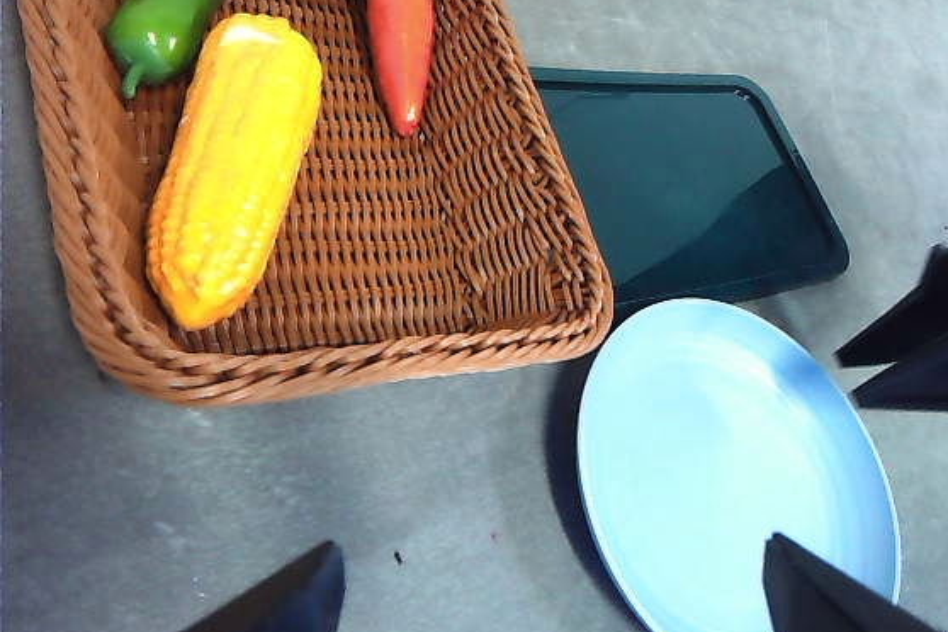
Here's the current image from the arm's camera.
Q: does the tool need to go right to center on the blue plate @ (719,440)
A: yes
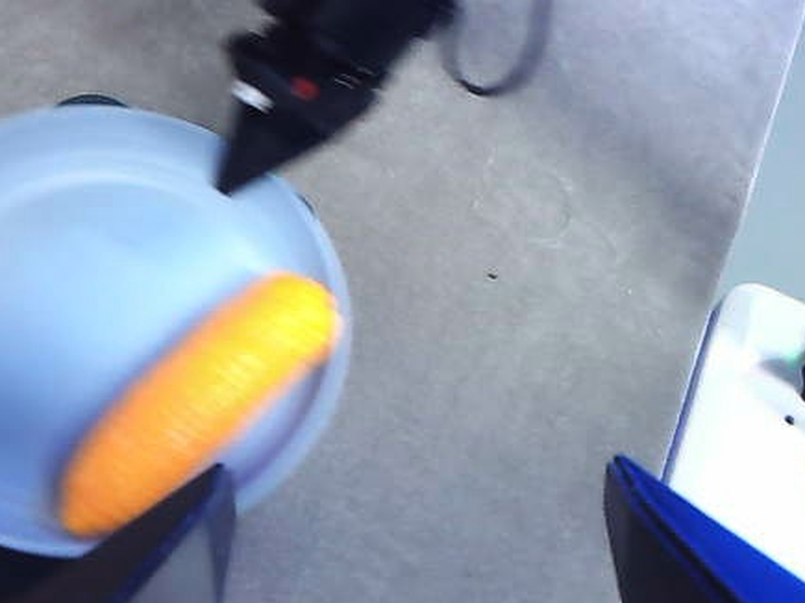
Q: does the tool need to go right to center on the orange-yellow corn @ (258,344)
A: no
